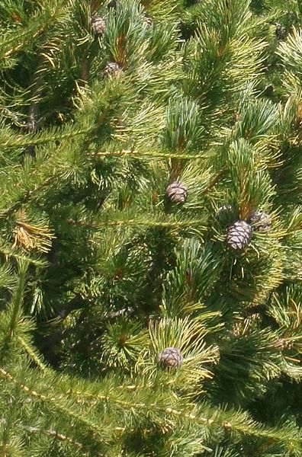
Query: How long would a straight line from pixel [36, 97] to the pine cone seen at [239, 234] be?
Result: About 0.61 m
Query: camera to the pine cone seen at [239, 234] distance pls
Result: About 2.40 m
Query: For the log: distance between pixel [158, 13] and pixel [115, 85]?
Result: About 0.71 m
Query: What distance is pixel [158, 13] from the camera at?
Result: About 2.84 m
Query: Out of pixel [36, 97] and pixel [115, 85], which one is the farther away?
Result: Pixel [36, 97]
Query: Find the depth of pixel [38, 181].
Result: About 2.30 m
